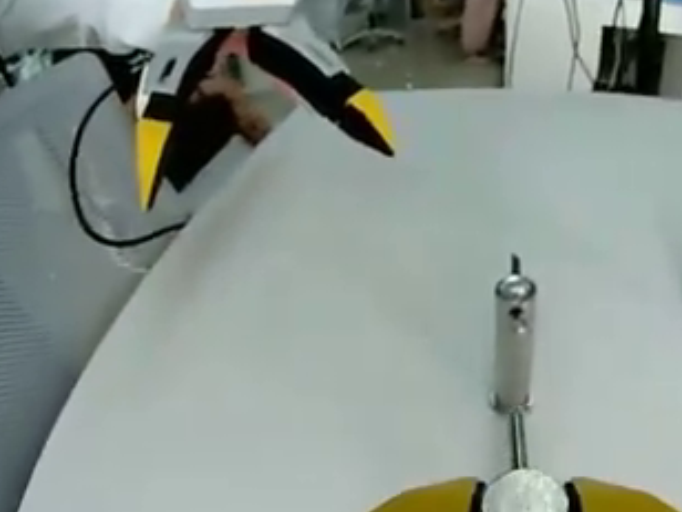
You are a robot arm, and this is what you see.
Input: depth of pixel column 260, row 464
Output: About 18 cm
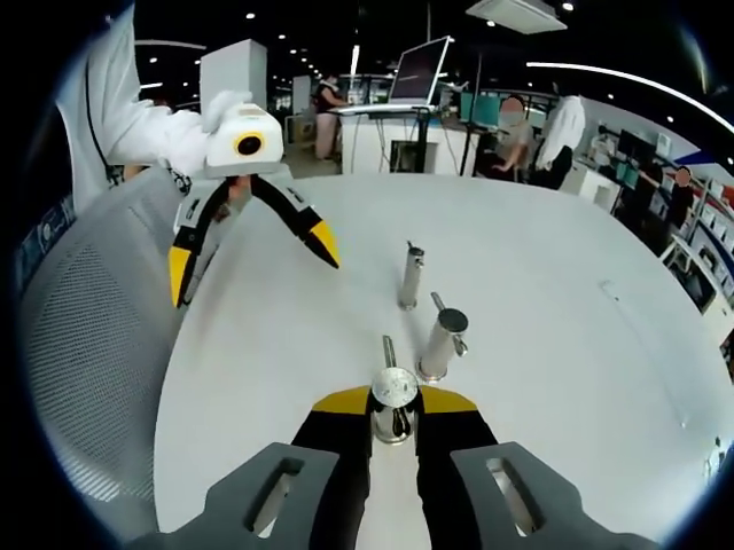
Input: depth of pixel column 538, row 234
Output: About 37 cm
